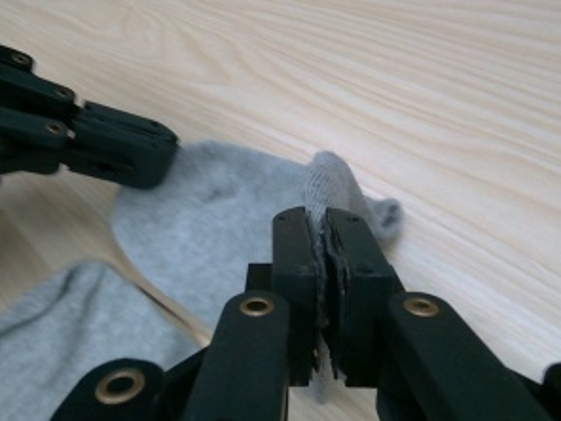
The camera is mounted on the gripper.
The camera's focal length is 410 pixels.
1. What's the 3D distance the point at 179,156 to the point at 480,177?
Approximately 129 mm
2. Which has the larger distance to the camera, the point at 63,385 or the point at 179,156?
The point at 179,156
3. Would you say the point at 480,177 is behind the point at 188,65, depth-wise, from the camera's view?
No
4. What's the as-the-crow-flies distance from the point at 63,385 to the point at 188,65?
Approximately 180 mm
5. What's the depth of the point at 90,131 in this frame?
Approximately 155 mm
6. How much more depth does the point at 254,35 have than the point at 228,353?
Approximately 191 mm
